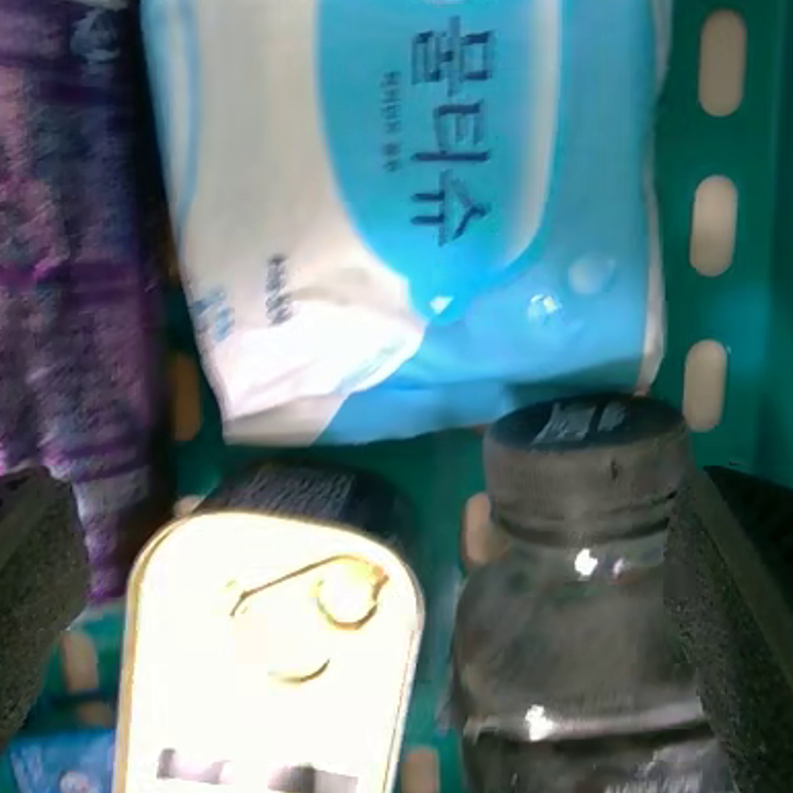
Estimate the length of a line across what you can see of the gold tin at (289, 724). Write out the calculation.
True size ≈ 5.9 cm
Edge pixels: (121, 712), (400, 733)
Size in the image = sqrt((400 - 121)^2 + (733 - 712)^2) = 280 px
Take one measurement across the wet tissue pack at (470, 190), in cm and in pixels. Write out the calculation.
True size ≈ 9.2 cm
Edge pixels: (169, 190), (651, 190)
Size in the image = 651 - 169 = 482 px
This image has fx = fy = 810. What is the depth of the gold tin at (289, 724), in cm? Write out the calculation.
Distance from the camera = focal length * true size / size in the image = 810 * 5.9 / 280 = 17.1 cm
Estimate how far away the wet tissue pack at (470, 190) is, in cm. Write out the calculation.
Distance from the camera = focal length * true size / size in the image = 810 * 9.2 / 482 = 15.5 cm
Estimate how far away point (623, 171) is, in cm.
14.8
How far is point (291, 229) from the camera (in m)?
0.155
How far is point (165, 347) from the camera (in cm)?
16.8
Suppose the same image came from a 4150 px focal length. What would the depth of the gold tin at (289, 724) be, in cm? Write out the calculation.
Distance from the camera = focal length * true size / size in the image = 4150 * 5.9 / 280 = 87.4 cm
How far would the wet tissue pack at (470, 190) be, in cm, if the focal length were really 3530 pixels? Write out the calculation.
Distance from the camera = focal length * true size / size in the image = 3530 * 9.2 / 482 = 67.4 cm
